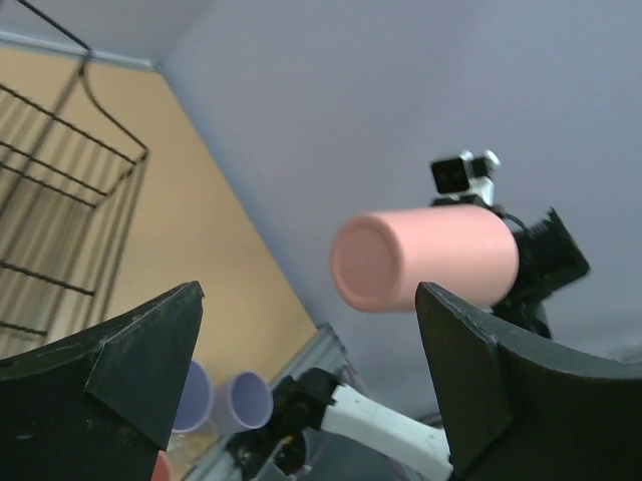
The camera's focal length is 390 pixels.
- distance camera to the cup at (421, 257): 25.2 cm
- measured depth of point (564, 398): 6.0 cm
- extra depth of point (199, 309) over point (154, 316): 3.9 cm
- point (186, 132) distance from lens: 89.0 cm
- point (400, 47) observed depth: 71.8 cm
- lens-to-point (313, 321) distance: 95.8 cm
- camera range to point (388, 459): 90.4 cm
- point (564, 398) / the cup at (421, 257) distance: 19.4 cm
